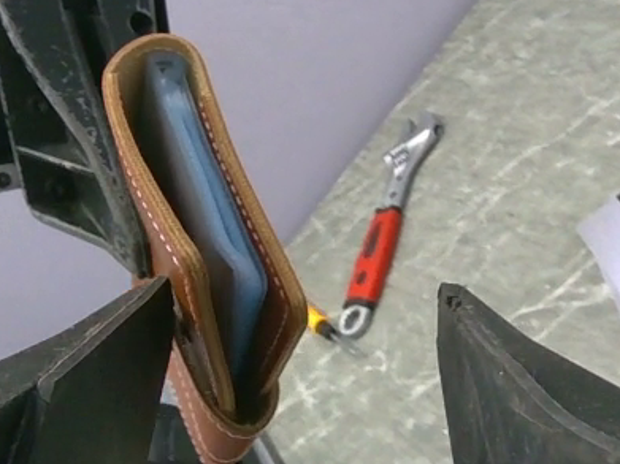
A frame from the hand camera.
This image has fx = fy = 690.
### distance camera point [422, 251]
It's about 24.2 in away.

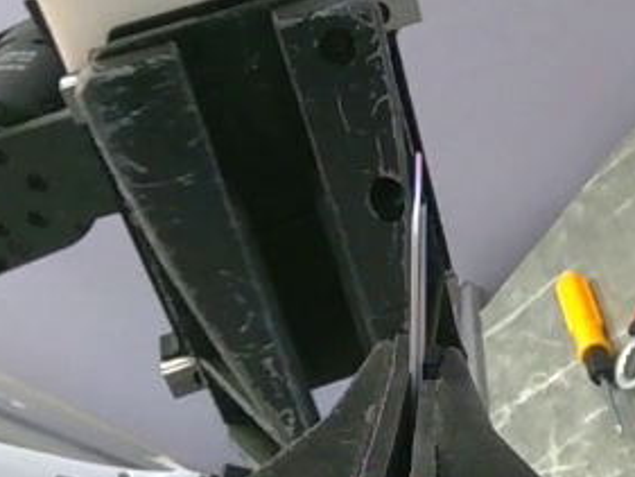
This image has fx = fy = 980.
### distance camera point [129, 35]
It's about 8.4 in away.

